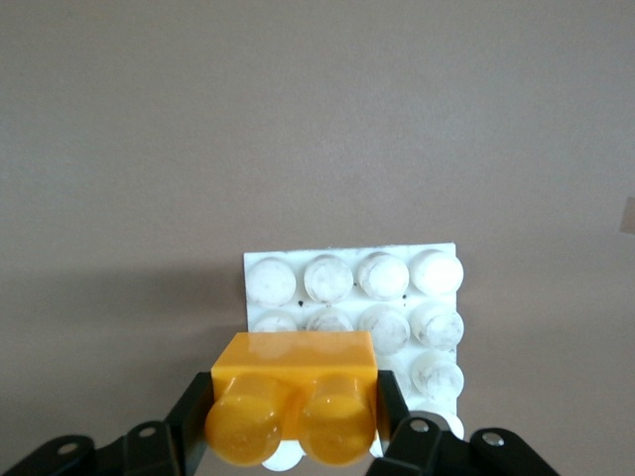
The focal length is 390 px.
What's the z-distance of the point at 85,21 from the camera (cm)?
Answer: 21.1
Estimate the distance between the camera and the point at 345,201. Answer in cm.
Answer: 23.1
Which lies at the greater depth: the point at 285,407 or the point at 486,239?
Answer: point at 486,239
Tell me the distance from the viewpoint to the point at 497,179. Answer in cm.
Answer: 23.8
